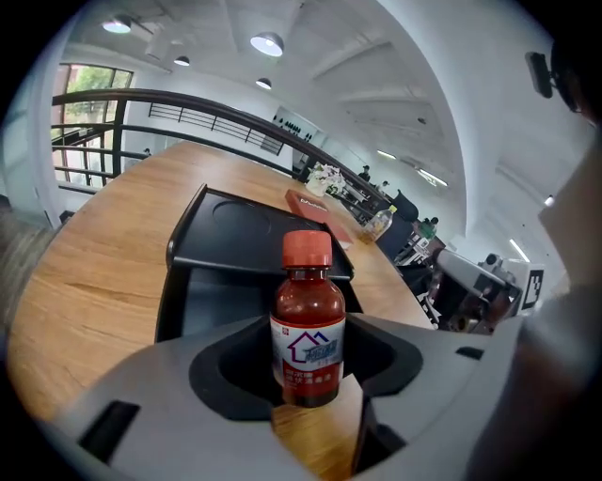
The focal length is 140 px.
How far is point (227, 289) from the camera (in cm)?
16.5
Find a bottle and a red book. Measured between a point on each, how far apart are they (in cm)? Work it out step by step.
Bottle: at (308, 313), depth: about 7.1 cm
Red book: at (306, 206), depth: about 45.3 cm
Gap in the image plane: about 15.8 cm
Depth gap = 45.3 - 7.1 = 38.2 cm
Straight-line distance = sqrt(gap in the image plane^2 + depth gap^2) = sqrt(15.8^2 + 38.2^2) = 41.3 cm
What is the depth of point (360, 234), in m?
0.644
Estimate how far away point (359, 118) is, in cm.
447.4
